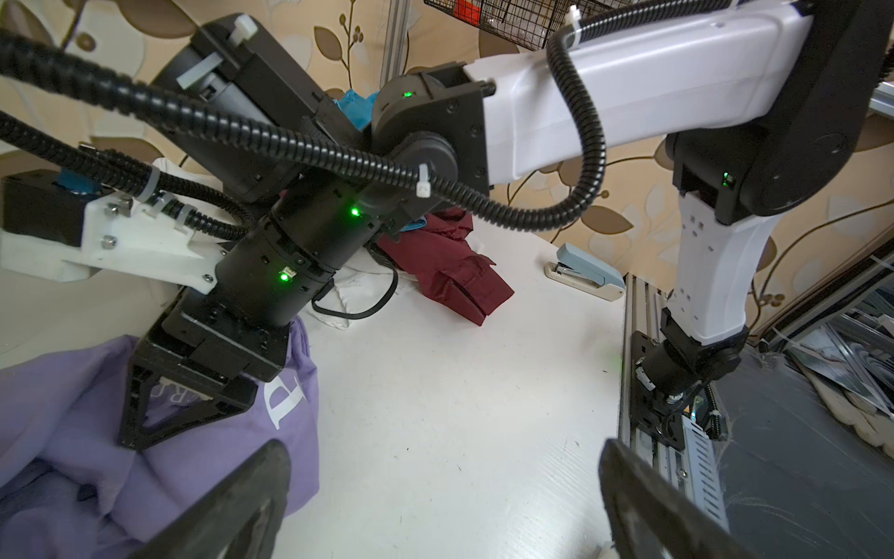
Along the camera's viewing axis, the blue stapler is 0.597 m out.
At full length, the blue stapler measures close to 0.141 m.
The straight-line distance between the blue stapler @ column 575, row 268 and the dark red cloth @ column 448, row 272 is 0.282 m.
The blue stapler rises 0.061 m from the table.
